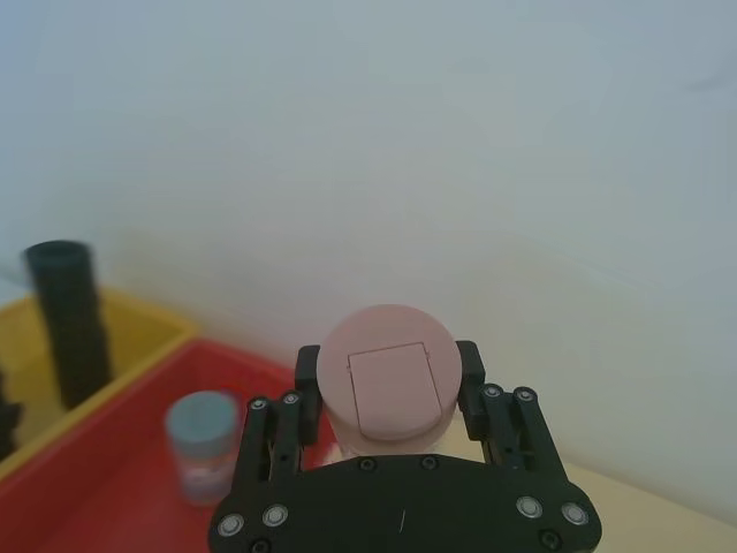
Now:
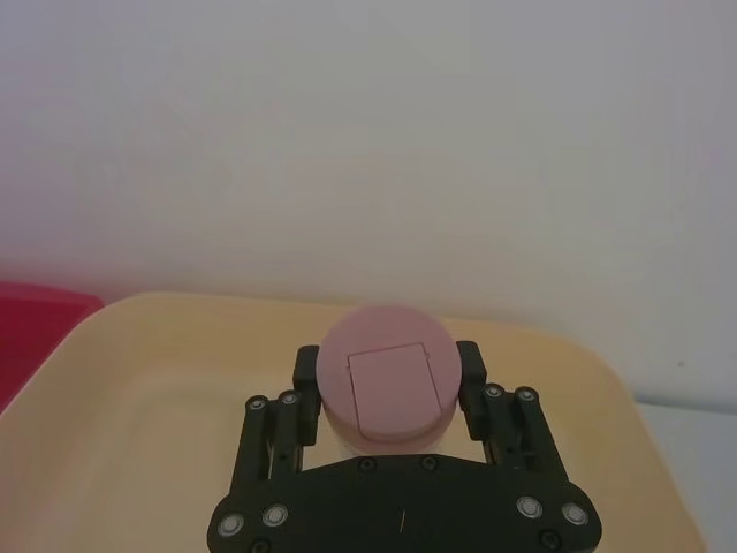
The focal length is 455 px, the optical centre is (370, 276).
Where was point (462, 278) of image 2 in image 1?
[700, 471]
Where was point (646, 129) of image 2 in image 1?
out of view
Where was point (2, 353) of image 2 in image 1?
hidden
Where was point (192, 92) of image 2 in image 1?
[492, 269]
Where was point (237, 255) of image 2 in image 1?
hidden
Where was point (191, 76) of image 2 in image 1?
[496, 258]
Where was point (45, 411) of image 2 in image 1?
hidden
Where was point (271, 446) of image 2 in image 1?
on the gripper
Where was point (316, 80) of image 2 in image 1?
[605, 280]
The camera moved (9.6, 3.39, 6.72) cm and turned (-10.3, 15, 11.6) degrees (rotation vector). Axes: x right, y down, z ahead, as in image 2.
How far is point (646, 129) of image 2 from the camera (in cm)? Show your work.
In image 1: out of view, so can't triangulate
Estimated depth ~ 25.0 cm
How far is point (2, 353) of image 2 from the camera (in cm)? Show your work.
In image 1: hidden, so can't triangulate
Estimated depth ~ 33.6 cm
